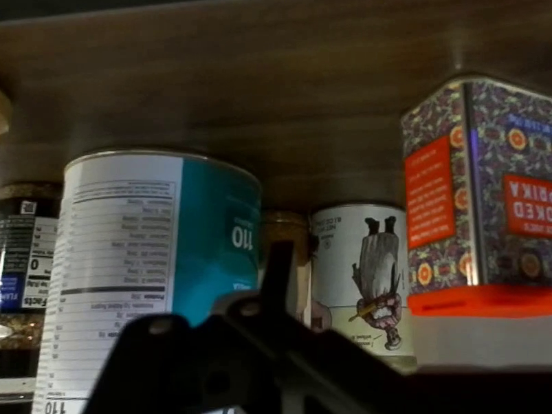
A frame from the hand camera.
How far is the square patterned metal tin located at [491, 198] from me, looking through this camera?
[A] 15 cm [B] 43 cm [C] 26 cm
[A]

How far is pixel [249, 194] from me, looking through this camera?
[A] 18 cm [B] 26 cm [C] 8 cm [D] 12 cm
[B]

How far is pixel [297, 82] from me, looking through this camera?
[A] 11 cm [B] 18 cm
[B]

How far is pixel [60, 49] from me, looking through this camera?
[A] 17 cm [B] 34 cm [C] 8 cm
[A]

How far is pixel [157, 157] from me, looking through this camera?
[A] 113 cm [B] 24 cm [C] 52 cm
[B]

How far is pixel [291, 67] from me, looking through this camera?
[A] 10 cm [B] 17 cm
[B]

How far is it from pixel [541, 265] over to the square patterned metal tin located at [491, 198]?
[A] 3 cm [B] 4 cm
[A]

